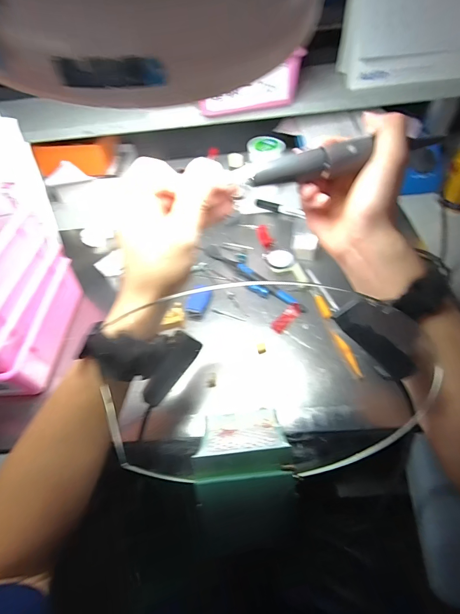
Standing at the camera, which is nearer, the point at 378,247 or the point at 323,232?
the point at 378,247

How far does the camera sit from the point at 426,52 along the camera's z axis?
46.2 cm

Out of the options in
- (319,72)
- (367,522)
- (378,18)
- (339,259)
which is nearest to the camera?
(339,259)

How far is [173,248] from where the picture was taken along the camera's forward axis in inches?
9.20

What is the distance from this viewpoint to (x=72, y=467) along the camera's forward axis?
26.2 centimetres

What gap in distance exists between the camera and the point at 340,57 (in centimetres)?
50.4

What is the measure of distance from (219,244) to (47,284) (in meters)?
0.244

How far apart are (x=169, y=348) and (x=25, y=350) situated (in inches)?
6.52

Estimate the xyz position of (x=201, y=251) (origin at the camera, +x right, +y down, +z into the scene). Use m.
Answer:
(-0.043, -0.085, 0.490)

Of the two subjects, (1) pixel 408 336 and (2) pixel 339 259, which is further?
(2) pixel 339 259

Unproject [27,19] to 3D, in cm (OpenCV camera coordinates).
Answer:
(-8.1, -11.4, 12.8)

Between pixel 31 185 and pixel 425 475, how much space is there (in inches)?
20.18

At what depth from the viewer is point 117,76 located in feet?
0.446

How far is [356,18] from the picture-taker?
1.476 feet

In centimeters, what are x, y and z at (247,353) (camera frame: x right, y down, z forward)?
(2.1, 5.5, 37.4)

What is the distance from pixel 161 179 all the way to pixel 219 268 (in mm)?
230

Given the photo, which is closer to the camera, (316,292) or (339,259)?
(339,259)

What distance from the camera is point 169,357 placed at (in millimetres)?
284

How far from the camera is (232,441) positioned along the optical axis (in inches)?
10.76

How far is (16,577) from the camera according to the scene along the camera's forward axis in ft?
0.743

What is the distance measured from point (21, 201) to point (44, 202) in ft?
0.077

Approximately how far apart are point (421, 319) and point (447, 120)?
1.648 feet

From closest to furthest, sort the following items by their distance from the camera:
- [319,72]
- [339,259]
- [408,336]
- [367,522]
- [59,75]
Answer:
1. [59,75]
2. [408,336]
3. [339,259]
4. [367,522]
5. [319,72]
